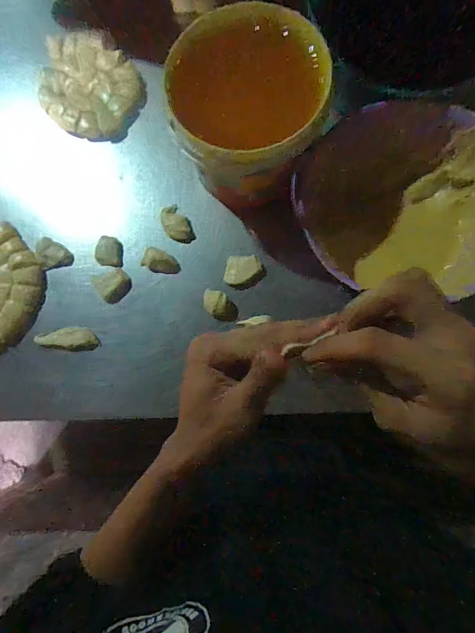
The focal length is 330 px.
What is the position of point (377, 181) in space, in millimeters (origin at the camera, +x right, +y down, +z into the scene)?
(231, -223, 540)

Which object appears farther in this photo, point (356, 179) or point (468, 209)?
point (356, 179)

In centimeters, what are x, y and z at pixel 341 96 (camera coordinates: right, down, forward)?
(15.8, -33.3, 49.7)

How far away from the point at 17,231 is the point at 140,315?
0.27 meters

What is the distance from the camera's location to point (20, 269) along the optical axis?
570mm

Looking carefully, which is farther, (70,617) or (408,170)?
(408,170)

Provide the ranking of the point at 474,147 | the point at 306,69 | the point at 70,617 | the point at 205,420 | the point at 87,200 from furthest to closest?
the point at 87,200
the point at 474,147
the point at 306,69
the point at 70,617
the point at 205,420

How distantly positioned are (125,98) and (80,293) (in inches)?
14.60

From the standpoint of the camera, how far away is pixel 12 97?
66.2 centimetres

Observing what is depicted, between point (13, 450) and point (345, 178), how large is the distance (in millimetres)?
1645

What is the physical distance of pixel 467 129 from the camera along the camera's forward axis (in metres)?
0.46

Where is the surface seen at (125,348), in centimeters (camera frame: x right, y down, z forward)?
(-19.2, 5.5, 56.2)

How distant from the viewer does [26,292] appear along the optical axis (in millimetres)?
563

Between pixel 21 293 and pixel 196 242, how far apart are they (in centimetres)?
31.2

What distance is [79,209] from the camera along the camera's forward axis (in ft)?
1.97

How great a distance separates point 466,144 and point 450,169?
35mm

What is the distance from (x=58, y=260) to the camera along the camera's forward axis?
1.877ft

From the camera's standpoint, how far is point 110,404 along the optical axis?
1.802 ft

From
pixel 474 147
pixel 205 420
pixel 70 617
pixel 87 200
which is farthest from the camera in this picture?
pixel 87 200

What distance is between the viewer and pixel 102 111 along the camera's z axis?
602mm

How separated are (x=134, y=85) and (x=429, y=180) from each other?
0.54m

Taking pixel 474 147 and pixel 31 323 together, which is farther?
pixel 31 323

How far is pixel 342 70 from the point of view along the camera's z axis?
1.574 ft
